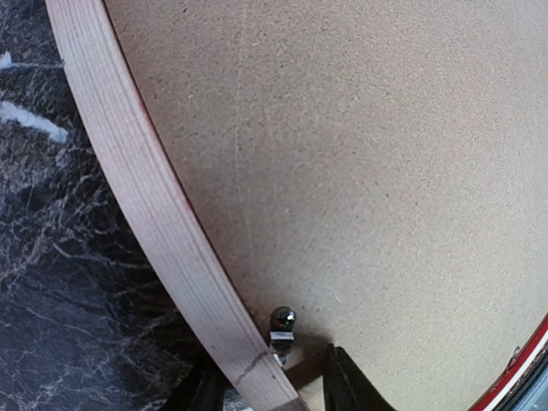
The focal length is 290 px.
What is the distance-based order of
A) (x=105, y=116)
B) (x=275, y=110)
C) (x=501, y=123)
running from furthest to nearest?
1. (x=501, y=123)
2. (x=275, y=110)
3. (x=105, y=116)

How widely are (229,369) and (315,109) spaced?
8.3 cm

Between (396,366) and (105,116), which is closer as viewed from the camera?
(105,116)

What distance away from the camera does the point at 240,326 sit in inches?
2.97

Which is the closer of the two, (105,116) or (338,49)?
(105,116)

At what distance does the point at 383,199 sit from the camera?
96 millimetres

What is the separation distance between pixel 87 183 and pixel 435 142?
12.2 cm

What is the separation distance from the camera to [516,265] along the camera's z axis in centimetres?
12.4

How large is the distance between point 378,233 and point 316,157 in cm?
3.5

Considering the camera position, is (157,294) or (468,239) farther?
(468,239)

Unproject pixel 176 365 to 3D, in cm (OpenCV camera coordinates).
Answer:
(-3.2, 5.7, 9.1)

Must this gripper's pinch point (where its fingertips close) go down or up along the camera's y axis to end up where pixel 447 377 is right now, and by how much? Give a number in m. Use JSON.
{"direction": "down", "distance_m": 0.040}

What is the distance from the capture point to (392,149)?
94 millimetres

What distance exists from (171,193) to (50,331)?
0.236 feet

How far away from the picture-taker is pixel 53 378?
79 millimetres

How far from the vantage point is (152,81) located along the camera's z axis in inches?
2.99

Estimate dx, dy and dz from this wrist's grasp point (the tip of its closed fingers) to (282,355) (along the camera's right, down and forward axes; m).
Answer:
(0.003, -0.002, 0.001)

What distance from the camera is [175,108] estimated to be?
79 mm

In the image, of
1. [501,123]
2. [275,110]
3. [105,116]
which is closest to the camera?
[105,116]

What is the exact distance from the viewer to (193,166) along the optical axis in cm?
8.2

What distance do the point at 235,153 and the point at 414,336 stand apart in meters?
0.11

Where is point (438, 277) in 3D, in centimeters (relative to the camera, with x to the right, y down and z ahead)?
(7.3, 3.0, 10.7)

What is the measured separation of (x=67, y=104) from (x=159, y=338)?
82mm

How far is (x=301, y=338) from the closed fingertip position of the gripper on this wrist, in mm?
13

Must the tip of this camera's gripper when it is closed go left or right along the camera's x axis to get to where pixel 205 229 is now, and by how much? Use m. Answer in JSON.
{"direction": "left", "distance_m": 0.020}

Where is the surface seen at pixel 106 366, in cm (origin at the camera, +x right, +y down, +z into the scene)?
(-5.8, 5.8, 8.4)

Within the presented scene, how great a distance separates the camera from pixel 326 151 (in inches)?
3.53
